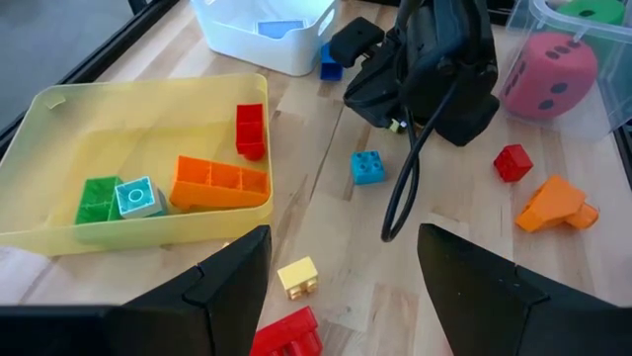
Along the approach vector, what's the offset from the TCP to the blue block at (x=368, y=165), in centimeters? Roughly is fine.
Approx. 25 cm
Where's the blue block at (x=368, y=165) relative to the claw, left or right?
Right
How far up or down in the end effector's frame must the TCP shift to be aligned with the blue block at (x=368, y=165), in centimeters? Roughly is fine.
Down: 5 cm
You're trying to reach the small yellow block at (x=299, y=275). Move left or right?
Left
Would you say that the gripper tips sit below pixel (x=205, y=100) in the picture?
Yes
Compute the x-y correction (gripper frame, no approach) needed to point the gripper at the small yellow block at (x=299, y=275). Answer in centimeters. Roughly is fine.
Left: 3 cm / down: 12 cm
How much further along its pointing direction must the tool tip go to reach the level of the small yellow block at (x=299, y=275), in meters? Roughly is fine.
Approx. 0.14 m
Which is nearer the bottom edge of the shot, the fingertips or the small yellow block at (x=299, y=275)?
The small yellow block at (x=299, y=275)
